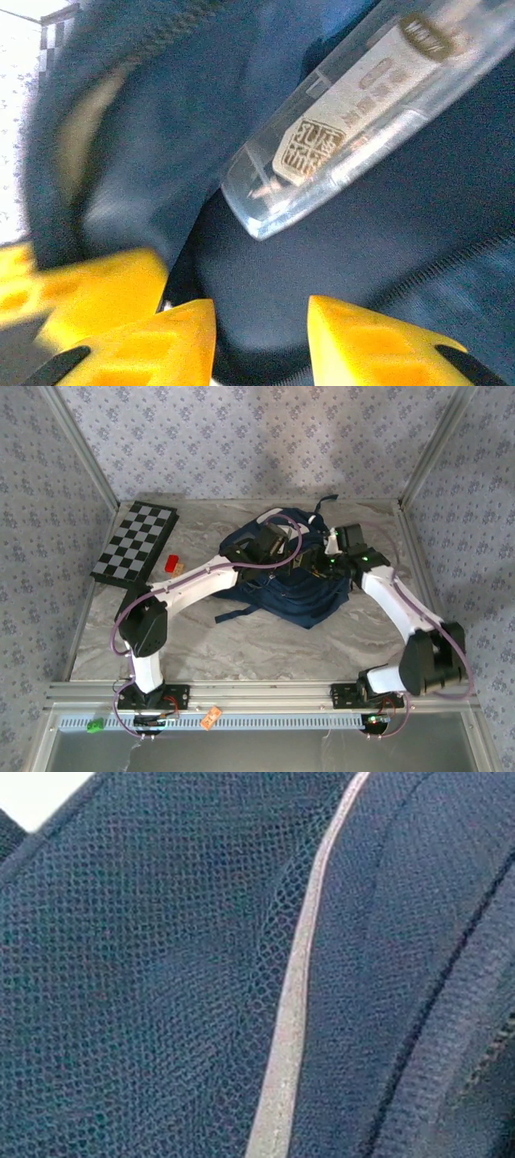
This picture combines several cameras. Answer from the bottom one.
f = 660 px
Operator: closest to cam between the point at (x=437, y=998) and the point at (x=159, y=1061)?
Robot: The point at (x=437, y=998)
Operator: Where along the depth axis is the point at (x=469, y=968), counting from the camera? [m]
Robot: 0.064 metres
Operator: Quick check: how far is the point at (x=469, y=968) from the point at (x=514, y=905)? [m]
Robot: 0.008 metres
